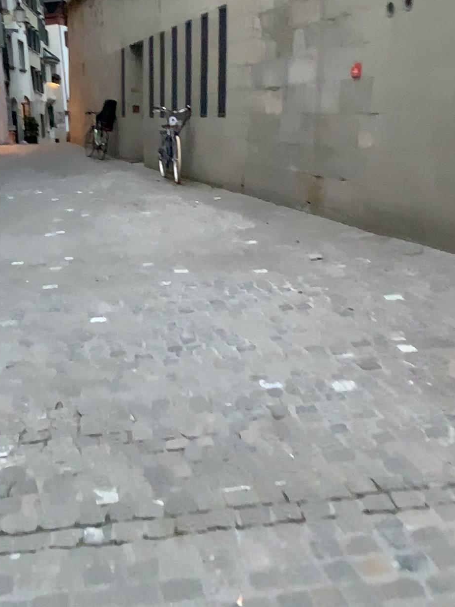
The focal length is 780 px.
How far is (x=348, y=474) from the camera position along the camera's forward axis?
104 inches

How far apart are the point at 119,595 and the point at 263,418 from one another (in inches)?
46.3

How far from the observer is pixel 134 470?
2726mm

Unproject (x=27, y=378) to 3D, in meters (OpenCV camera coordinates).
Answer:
(-0.94, 0.35, 3.64)

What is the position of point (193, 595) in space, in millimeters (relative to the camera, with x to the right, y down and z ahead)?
(-89, 739, 2047)

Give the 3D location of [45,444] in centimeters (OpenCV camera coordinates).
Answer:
(-68, 53, 294)

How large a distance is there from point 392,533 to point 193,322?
228cm

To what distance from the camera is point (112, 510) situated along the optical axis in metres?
2.47

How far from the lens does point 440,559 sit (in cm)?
217

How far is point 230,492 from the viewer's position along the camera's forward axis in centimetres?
256

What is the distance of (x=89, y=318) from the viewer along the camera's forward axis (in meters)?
4.54

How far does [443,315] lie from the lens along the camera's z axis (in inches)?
172

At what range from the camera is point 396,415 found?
309 cm

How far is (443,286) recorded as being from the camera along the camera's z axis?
5.02m
